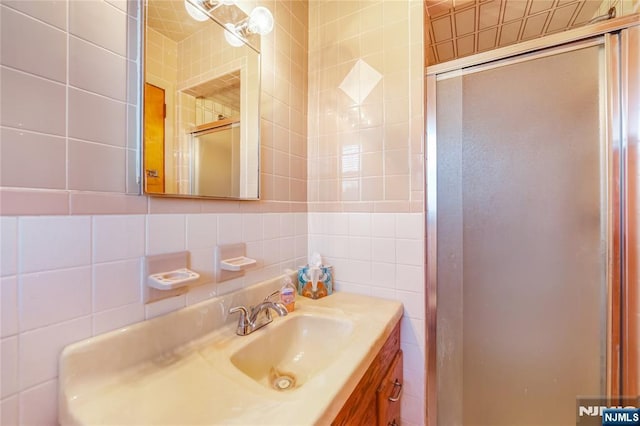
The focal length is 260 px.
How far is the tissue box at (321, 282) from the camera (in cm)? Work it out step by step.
Edge pixels: (297, 282), (333, 282)
Actual size ≈ 16.5 cm
Apparent size = 333 - 297 = 36 px
Depth = focal length * actual size / apparent size = 260 * 16.5 / 36 = 119.2 cm
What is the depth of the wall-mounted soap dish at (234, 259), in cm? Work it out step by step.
Edge pixels: (216, 262), (256, 262)
Actual size ≈ 13.5 cm
Apparent size = 256 - 216 = 40 px
Depth = focal length * actual size / apparent size = 260 * 13.5 / 40 = 87.8 cm
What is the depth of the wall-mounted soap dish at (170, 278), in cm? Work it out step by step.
Edge pixels: (147, 284), (199, 274)
Actual size ≈ 13.6 cm
Apparent size = sqrt((199 - 147)^2 + (284 - 274)^2) = 53 px
Depth = focal length * actual size / apparent size = 260 * 13.6 / 53 = 66.7 cm
